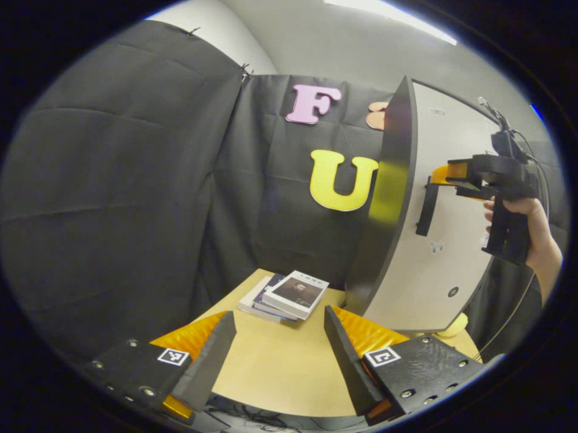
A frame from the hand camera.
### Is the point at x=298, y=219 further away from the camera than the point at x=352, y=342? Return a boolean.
true

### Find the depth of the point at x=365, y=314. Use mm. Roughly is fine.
~439 mm

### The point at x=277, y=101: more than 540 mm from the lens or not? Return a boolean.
true

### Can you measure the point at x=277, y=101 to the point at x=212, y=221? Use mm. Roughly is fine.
~898 mm

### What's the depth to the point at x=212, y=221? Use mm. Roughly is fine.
~998 mm

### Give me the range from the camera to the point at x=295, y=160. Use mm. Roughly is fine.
~979 mm

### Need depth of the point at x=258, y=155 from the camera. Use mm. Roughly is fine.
~993 mm

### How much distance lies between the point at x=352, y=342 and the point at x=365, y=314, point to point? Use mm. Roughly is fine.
~449 mm

